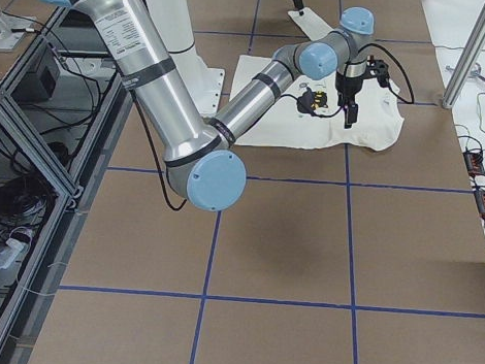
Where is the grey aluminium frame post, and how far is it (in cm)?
(481, 37), 118.4 cm
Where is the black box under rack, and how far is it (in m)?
(37, 85), 2.407 m
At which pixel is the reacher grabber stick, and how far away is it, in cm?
(477, 72), 169.6 cm
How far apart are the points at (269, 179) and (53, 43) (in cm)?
138.8
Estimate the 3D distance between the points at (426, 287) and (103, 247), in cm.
91.5
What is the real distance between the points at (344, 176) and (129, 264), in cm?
70.9
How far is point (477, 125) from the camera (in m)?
1.53
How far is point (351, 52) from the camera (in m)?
0.86
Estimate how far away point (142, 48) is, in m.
0.61
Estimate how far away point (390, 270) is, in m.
1.06
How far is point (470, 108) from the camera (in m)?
1.58
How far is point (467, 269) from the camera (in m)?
1.06
